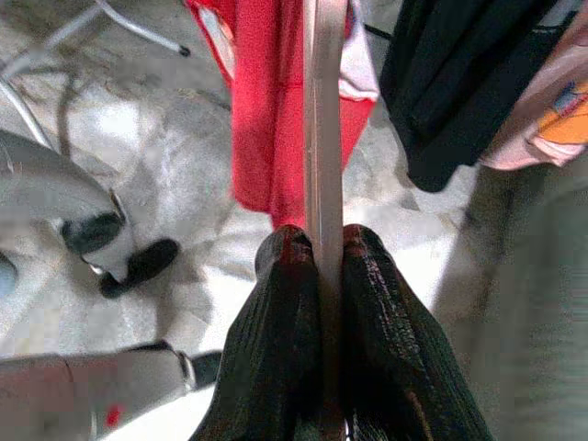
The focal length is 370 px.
> Give the depth of the point at 576,104 relative to the camera. Give it in millimetres. Tell me briefly.
The distance between the lens and the point at 576,104 is 543mm.
> The point at 198,211 from the bar at 323,130, distance, in millimetres? Tell me briefly.
The segment joining the point at 198,211 and the bar at 323,130 has a length of 859mm.
> What distance separates the bar at 323,130 from the camera, in millimetres? Tell me briefly.
From the lens, the bar at 323,130 is about 82mm away.
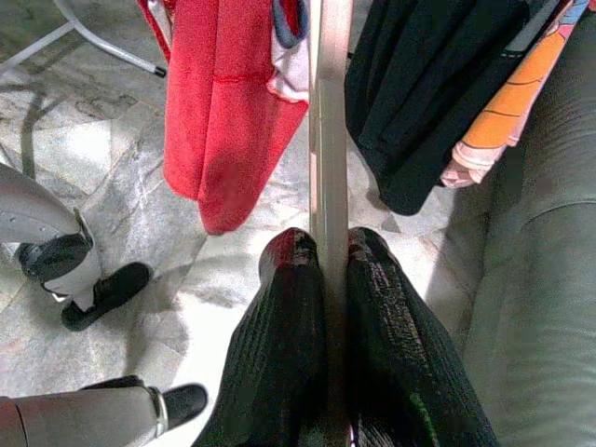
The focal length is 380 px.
> Give the depth of the point at 439,221 relative to the camera. Give it in millimetres. Tell me briefly.
The distance between the lens and the point at 439,221 is 1007mm.
> The point at 439,221 from the point at 441,16, distance, in millimetres? Tell me briefly.
The segment joining the point at 439,221 and the point at 441,16 has a length of 555mm.
> What distance separates the point at 389,169 from the camera, in millimetres? Tell me briefly.
From the lens, the point at 389,169 is about 824mm away.
